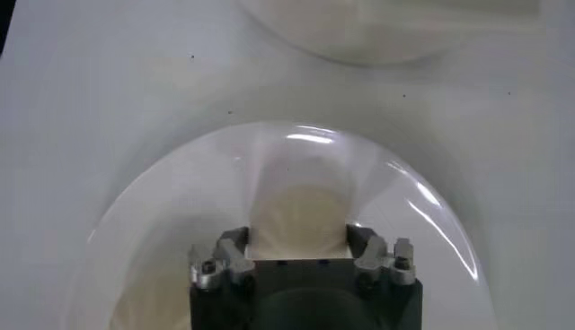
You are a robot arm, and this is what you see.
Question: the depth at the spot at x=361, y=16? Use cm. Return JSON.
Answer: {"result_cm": 26.6}

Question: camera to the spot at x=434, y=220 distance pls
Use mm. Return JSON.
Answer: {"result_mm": 232}

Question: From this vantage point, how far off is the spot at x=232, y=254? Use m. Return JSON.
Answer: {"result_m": 0.158}

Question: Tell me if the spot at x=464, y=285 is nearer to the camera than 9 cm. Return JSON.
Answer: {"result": false}

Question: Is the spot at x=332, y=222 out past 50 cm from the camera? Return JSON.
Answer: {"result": false}

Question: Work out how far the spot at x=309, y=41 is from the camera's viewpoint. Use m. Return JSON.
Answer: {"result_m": 0.261}

